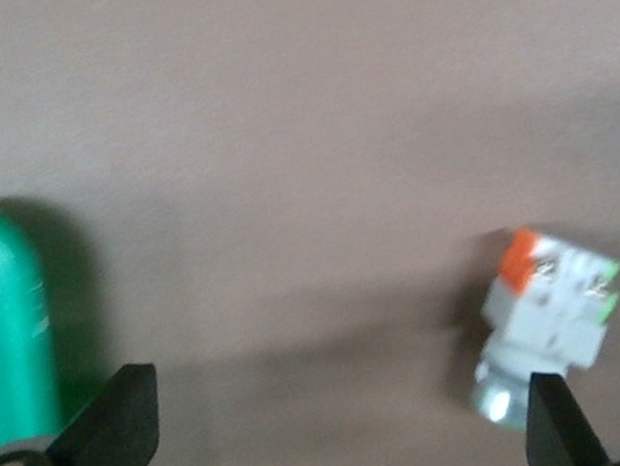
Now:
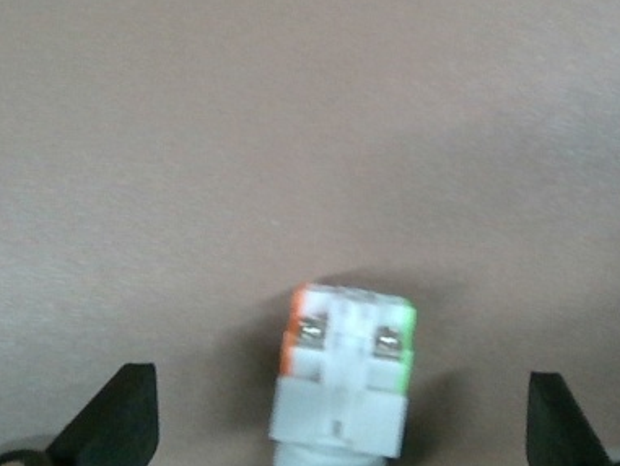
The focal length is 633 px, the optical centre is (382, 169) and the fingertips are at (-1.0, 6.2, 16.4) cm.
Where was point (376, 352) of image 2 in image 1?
[591, 292]
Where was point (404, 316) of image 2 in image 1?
[613, 270]
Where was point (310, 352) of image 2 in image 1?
[543, 283]
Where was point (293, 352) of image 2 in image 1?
[531, 281]
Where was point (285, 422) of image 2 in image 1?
[516, 329]
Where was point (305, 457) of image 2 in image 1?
[522, 356]
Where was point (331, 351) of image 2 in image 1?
[559, 285]
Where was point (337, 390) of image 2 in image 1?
[559, 313]
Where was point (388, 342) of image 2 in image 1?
[600, 286]
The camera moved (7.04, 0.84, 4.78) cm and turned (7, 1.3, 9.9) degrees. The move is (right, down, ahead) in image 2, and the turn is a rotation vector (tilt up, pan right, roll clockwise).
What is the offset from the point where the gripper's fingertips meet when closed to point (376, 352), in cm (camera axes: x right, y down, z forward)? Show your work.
Same point in image 1: (591, 292)
Lens distortion: small
Corrected for the turn = (591, 292) rotated by (-7, -1.3, -9.9) degrees = (606, 335)
Shift in x = 606 - 376 = 230 px
Pixels from centre = 606 - 382 = 224 px
Depth = (focal length * move right - pixels from centre * move ahead) / shift = (633 * 7.04 - 224 * 4.78) / 230 = (4456.32 - 1070.72) / 230 = 3385.6 / 230 = 14.7 cm
Right of the camera = (x - centre x) * depth / focal length = (376 - 382) * 14.7 / 633 = -0.1 cm
Down from the camera = (y - centre y) * depth / focal length = (352 - 169) * 14.7 / 633 = 4.2 cm
Offset = (right, down, depth) - fingertips = (-0.1, 4.2, 14.7) - (-1.0, 6.2, 16.4) = (0.9, -2.0, -1.7) cm
Between the fingers? no
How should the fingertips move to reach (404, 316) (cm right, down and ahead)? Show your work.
Same point in image 1: (613, 270)
Lens distortion: small
Corrected for the turn = (613, 270) rotated by (-7, -1.3, -9.9) degrees = (623, 308)
Shift in x = 623 - 404 = 219 px
Pixels from centre = 623 - 382 = 241 px
Depth = (focal length * move right - pixels from centre * move ahead) / shift = (633 * 7.04 - 241 * 4.78) / 219 = (4456.32 - 1151.98) / 219 = 3304.34 / 219 = 15.1 cm
Right of the camera = (x - centre x) * depth / focal length = (404 - 382) * 15.1 / 633 = 0.5 cm
Down from the camera = (y - centre y) * depth / focal length = (316 - 169) * 15.1 / 633 = 3.5 cm
Offset = (right, down, depth) - fingertips = (0.5, 3.5, 15.1) - (-1.0, 6.2, 16.4) = (1.5, -2.7, -1.3) cm
Between the fingers? no
